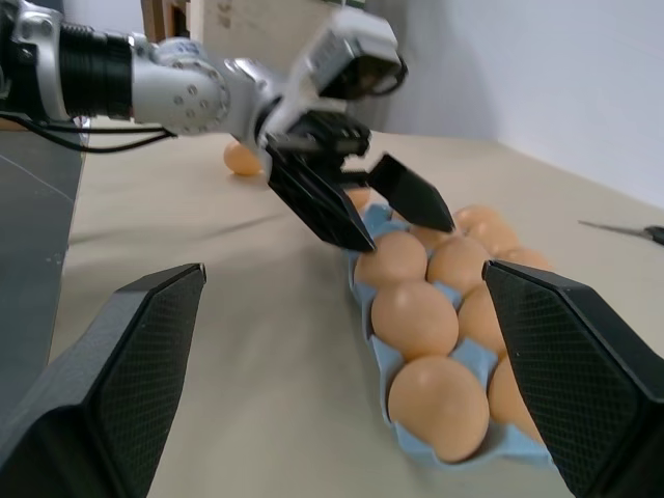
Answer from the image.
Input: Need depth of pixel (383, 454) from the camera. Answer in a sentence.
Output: Pixel (383, 454) appears at a camera distance of 17.8 centimeters.
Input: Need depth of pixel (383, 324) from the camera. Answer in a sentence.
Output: Pixel (383, 324) appears at a camera distance of 20.1 centimeters.
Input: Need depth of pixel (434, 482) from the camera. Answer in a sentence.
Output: Pixel (434, 482) appears at a camera distance of 17.0 centimeters.
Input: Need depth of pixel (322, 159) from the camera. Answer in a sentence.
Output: Pixel (322, 159) appears at a camera distance of 25.6 centimeters.
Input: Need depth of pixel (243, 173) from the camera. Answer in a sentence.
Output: Pixel (243, 173) appears at a camera distance of 44.9 centimeters.
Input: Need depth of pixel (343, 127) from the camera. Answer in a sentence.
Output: Pixel (343, 127) appears at a camera distance of 26.5 centimeters.
